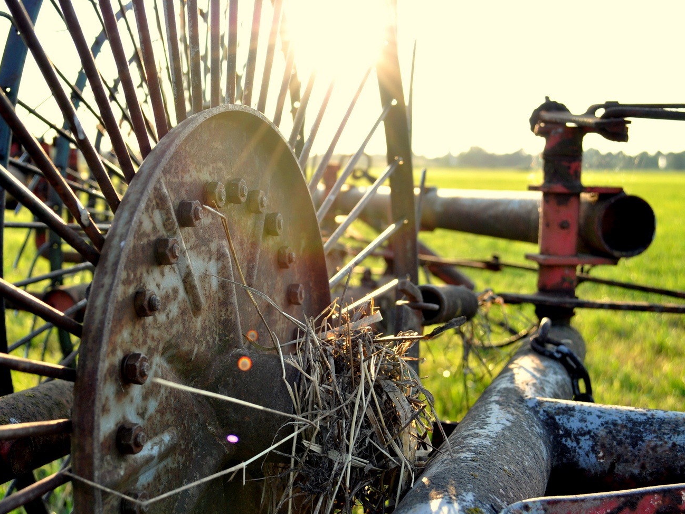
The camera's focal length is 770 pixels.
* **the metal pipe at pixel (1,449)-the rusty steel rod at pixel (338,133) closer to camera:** The metal pipe
